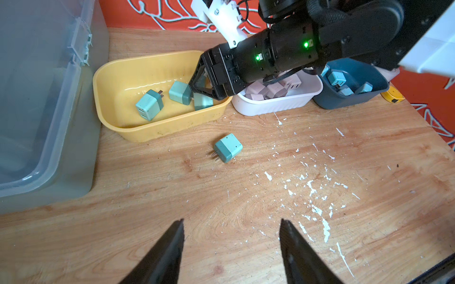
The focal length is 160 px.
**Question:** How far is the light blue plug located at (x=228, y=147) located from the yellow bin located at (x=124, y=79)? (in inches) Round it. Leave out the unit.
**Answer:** 10

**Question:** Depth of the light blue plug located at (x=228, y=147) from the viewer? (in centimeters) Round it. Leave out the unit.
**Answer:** 31

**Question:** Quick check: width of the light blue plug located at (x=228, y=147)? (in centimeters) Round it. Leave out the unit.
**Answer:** 5

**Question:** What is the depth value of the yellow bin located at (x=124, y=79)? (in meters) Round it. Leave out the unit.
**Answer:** 0.34

